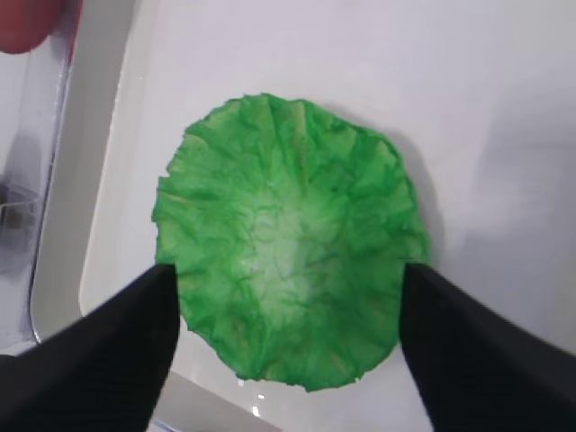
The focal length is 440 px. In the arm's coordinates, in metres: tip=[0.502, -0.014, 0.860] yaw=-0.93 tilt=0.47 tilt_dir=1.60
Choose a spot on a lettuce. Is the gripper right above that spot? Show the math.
Lettuce: pixel (288, 274)
Going straight down, the gripper lands at: (341, 251)
Gap right in the image ≈ -0.023 m
Gap up in the image ≈ -0.013 m
Image right, in the arm's axes = (cos(yaw), sin(yaw)) = (cos(-0.93), sin(-0.93)) = (0.598, -0.802)
Image up, in the arm's axes = (-sin(yaw), cos(yaw)) = (0.802, 0.598)
Move = gap right * image right + gap up * image up = -0.023 * (0.598, -0.802) + (-0.013) * (0.802, 0.598) = (-0.024, 0.011) m
Target = tip + move = (0.502, -0.014) + (-0.024, 0.011) = (0.478, -0.003) m
Length of the move = sqrt((-0.024)^2 + 0.011^2) = 0.026 m
Lined up (within 0.02 m)? 0.026 >= 0.02, so no
